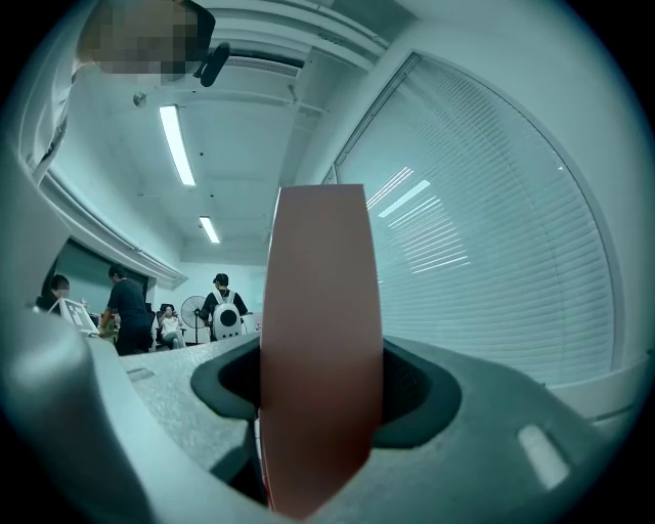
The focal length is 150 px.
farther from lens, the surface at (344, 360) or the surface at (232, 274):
The surface at (232, 274)
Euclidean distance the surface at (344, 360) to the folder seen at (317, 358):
0.6 inches
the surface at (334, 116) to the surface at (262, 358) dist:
81.7 inches
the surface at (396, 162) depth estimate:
27.1 inches
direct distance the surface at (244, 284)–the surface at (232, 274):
18.2 inches
